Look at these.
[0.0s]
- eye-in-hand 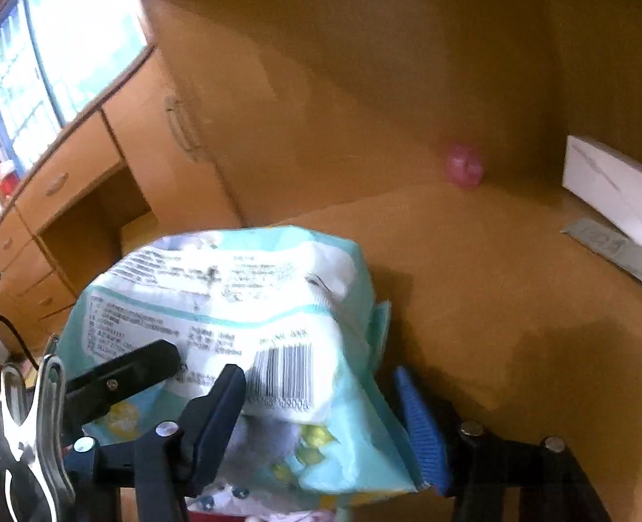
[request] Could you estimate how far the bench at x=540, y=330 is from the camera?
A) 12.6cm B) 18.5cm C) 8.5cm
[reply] A
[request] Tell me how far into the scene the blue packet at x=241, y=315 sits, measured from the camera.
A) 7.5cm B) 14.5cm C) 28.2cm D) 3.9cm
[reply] B
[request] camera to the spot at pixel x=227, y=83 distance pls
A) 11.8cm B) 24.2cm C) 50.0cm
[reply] B
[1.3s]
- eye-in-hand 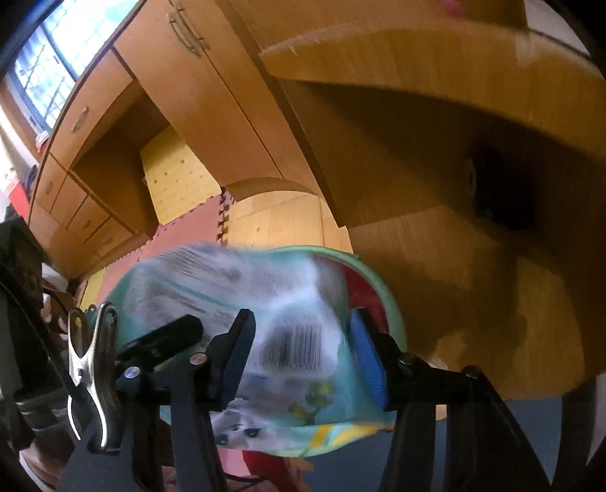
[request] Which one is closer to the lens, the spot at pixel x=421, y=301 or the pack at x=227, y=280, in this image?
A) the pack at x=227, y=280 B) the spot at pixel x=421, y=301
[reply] A
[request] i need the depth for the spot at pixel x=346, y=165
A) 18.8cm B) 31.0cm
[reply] B
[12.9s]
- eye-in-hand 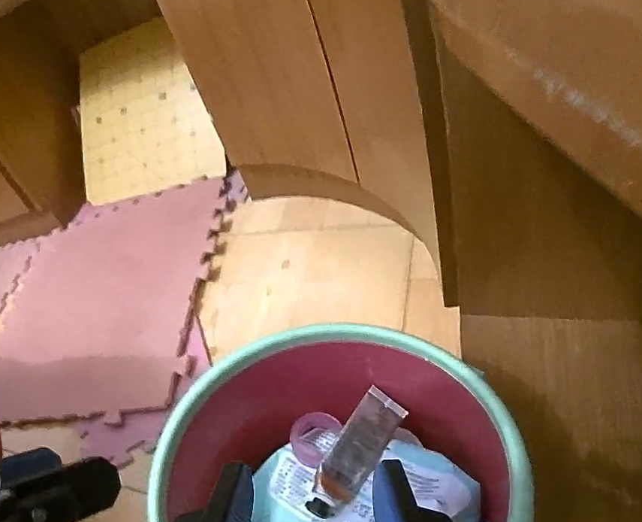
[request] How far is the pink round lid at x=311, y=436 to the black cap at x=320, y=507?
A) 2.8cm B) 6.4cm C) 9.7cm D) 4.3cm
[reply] B
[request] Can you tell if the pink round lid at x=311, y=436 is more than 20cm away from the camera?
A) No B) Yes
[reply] B
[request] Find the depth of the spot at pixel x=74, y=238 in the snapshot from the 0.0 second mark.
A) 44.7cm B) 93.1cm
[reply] B
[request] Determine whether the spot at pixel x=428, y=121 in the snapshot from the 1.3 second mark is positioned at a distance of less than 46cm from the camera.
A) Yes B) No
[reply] A
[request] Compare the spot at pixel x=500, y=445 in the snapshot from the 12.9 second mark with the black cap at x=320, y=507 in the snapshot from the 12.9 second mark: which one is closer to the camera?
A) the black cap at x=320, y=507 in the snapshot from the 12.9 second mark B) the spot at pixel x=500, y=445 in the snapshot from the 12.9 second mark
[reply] B
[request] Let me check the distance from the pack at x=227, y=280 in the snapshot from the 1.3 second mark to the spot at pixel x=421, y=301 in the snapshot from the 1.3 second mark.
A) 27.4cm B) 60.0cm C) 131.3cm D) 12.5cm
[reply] A
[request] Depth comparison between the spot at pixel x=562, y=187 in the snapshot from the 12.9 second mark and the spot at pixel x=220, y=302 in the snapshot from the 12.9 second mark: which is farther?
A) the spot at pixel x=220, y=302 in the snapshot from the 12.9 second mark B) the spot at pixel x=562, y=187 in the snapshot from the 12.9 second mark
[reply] A
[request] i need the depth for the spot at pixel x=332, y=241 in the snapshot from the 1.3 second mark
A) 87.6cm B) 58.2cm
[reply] B
